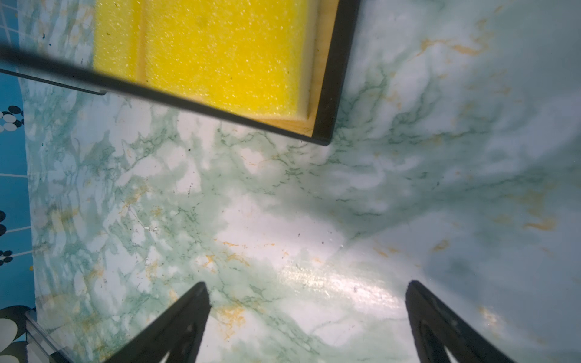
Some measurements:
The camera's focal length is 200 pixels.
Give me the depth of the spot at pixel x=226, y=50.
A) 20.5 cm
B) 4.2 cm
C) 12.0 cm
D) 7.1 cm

C)

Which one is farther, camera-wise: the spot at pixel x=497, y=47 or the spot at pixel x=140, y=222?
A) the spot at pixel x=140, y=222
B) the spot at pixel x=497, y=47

A)

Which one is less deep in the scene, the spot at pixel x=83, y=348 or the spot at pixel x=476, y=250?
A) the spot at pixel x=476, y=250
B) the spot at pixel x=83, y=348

A)

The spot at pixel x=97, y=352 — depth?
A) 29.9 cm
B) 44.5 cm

A)

